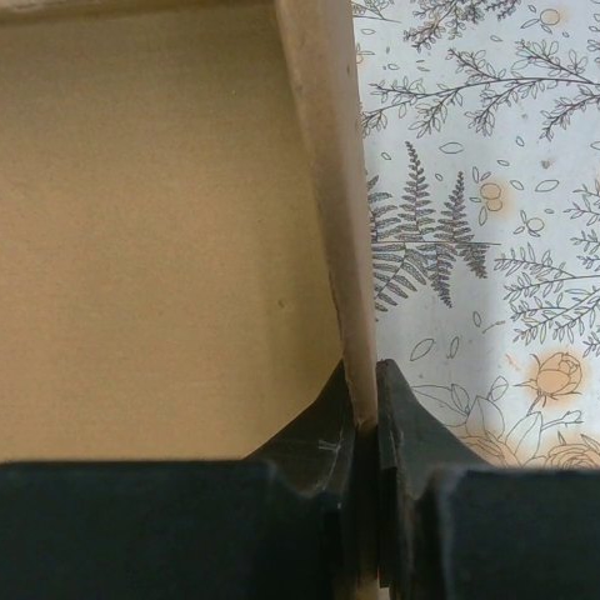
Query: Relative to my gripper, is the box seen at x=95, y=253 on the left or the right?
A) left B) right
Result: A
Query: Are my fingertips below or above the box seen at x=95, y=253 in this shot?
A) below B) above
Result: A
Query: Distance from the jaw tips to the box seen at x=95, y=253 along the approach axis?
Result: 2.4 cm.
